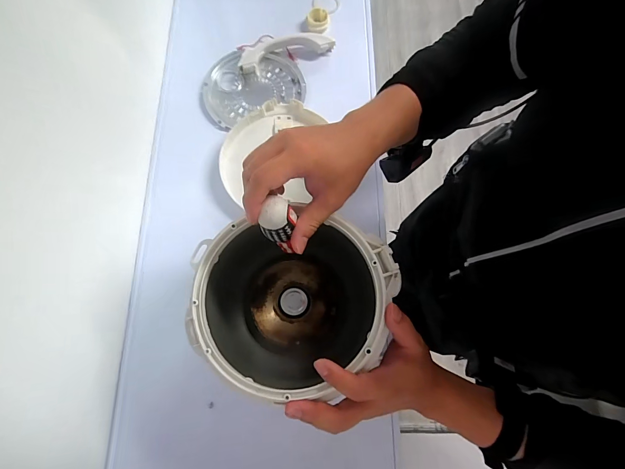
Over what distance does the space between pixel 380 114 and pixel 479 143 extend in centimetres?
23.2

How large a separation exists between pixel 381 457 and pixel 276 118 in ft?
2.12

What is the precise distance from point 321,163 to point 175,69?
68.4 cm

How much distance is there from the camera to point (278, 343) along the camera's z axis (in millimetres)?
419

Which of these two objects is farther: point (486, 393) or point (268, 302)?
point (268, 302)

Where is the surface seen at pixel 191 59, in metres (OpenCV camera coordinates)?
(-0.286, -0.416, 0.777)

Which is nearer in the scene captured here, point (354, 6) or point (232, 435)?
point (232, 435)

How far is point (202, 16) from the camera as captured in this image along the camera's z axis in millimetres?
730

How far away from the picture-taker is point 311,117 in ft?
1.92

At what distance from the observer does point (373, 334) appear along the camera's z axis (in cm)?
31.2

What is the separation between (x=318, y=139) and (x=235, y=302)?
9.87 inches

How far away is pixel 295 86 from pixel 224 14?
0.918ft

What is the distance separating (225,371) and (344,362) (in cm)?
17.2

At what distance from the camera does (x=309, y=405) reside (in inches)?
11.49

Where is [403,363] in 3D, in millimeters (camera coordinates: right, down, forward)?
(91, 128, 326)

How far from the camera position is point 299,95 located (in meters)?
0.64

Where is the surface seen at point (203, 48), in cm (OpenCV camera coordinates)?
(-25.8, -43.9, 77.4)

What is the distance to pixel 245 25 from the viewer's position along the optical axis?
2.502 ft

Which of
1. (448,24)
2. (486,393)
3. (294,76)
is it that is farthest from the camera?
(448,24)

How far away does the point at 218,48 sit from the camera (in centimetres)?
78.3

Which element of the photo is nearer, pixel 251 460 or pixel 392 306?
pixel 392 306

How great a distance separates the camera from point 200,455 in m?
0.55

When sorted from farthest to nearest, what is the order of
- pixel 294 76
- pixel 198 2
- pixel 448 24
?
pixel 448 24 > pixel 198 2 > pixel 294 76
